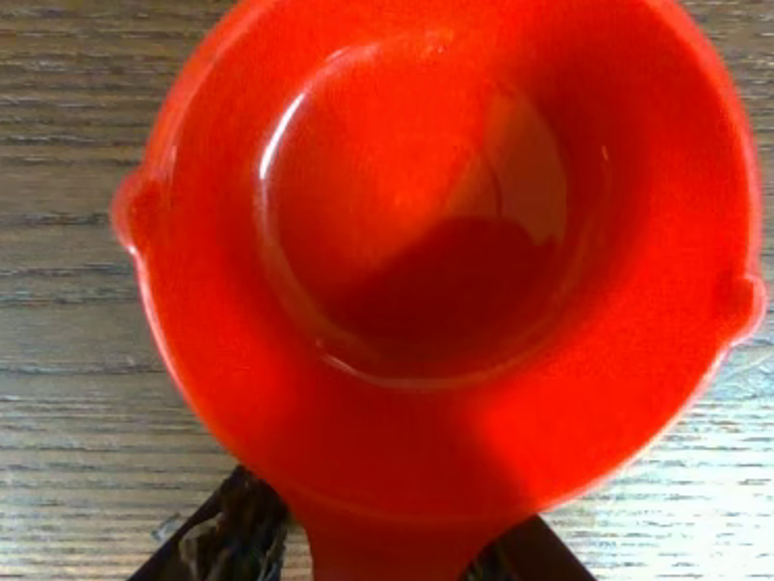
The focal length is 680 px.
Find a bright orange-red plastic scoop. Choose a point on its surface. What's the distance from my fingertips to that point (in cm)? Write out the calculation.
Where the fingertips would meet: at (377, 494), depth ≈ 9.5 cm
Bright orange-red plastic scoop: at (435, 205), depth ≈ 8.4 cm
Forward = object depth − fingertip depth = 8.4 − 9.5 = -1.1 cm
Right of the fingertips ≈ 0.7 cm
Down from the fingertips ≈ -4.0 cm
Distance = √(forward² + right² + down²) = √((-1.1)² + 0.7² + (-4.0)²) = 4.2 cm
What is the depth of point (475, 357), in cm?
8.6
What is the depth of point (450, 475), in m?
0.08
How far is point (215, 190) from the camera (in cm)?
7.5
